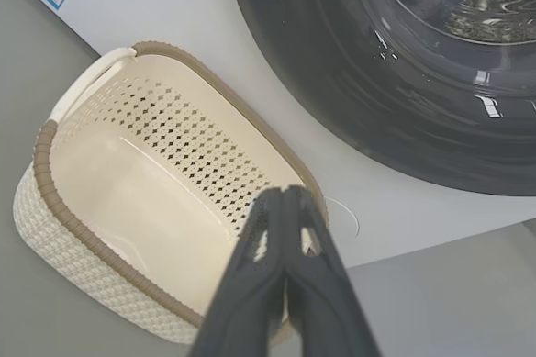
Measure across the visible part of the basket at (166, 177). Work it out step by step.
Actual span ≈ 23.6 cm
Edge pixels: (66, 278), (242, 102)
Span in the image = √((242 - 66)² + (278 - 102)²) = 249 px
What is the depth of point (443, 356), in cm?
81.9
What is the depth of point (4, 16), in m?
0.472
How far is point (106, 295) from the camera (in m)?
0.374
